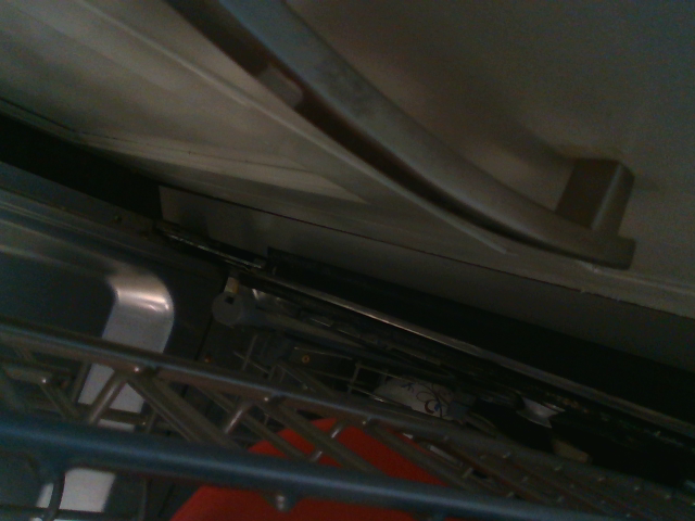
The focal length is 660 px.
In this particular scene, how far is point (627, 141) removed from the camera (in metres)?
0.138

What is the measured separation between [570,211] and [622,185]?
1.3 cm

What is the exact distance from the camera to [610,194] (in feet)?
0.477

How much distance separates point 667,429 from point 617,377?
0.114 ft

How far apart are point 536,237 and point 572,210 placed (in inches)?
0.69

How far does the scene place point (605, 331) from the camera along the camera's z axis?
360mm

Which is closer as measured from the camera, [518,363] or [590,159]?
[590,159]

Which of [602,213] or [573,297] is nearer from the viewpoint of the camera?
[602,213]

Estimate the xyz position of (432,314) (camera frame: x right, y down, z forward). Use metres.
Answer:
(0.058, 0.041, 0.452)

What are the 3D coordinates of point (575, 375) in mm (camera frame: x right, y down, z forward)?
(126, 68, 371)

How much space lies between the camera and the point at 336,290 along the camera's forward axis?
1.739 ft

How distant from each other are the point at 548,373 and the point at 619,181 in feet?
0.843

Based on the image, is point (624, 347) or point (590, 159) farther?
point (624, 347)

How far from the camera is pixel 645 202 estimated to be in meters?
0.169

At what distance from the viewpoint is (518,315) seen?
1.324 feet

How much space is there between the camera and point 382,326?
19.27 inches

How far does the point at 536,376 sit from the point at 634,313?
0.246ft

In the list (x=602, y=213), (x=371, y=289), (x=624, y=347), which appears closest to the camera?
(x=602, y=213)

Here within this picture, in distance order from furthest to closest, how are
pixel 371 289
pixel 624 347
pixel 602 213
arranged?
pixel 371 289, pixel 624 347, pixel 602 213

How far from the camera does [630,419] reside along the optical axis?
36.3 centimetres

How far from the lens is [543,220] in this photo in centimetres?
13.6

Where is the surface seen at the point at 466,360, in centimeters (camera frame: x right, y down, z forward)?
(7.8, 7.1, 43.9)

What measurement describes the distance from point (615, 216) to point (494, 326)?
0.895ft
